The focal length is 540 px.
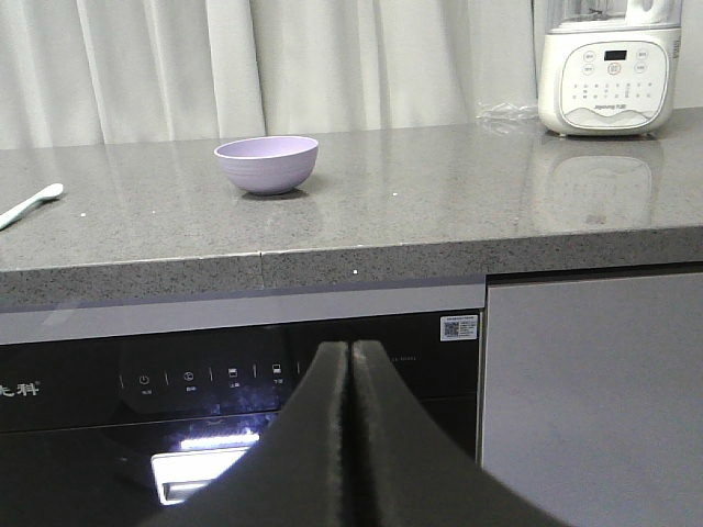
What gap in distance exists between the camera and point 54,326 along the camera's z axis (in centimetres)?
55.9

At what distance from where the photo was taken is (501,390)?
0.620 metres

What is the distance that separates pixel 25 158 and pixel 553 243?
0.947 meters

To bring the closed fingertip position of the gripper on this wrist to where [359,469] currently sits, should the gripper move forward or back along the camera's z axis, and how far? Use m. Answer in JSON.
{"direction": "back", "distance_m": 0.029}

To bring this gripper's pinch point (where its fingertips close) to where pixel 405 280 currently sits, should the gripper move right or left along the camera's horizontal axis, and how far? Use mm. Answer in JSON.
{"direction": "right", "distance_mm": 55}

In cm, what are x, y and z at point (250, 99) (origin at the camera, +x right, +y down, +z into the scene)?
(-19.8, -29.3, 109.3)

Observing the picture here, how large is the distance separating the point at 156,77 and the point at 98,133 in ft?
0.543

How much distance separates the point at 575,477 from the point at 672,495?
0.437ft

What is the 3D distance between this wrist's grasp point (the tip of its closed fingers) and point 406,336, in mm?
479

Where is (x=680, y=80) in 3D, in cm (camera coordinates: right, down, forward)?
(64.9, -33.2, 110.7)

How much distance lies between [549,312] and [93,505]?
56.7 cm

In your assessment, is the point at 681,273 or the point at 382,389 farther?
the point at 681,273

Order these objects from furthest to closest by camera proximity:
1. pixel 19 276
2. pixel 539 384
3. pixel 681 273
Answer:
pixel 539 384, pixel 681 273, pixel 19 276

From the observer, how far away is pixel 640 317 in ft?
1.922

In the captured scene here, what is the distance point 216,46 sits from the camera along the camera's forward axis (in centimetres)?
105.2

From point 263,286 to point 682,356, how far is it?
0.457 meters

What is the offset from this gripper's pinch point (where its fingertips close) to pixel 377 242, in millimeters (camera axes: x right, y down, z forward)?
(25, -36, 416)

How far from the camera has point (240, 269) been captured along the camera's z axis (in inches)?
20.92

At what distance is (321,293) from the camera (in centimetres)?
56.2

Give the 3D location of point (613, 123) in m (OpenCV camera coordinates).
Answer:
(0.407, -0.194, 0.871)

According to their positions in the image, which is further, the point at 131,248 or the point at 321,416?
the point at 131,248

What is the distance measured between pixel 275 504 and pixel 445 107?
3.706ft

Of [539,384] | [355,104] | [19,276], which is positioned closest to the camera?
[19,276]

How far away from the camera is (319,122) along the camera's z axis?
1126mm

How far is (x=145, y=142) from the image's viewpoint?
1.126 m

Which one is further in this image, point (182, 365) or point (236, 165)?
point (236, 165)

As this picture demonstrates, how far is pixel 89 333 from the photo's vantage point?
1.856ft
